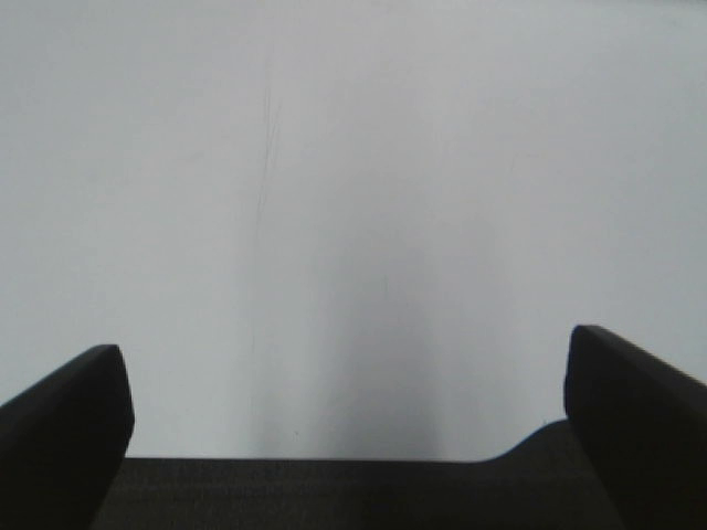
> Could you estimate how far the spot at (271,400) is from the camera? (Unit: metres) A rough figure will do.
0.32 m
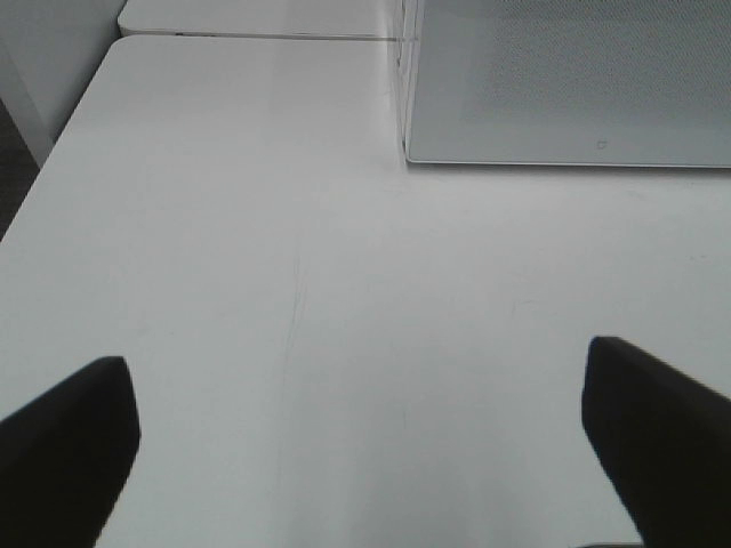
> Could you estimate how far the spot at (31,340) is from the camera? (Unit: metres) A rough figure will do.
0.42 m
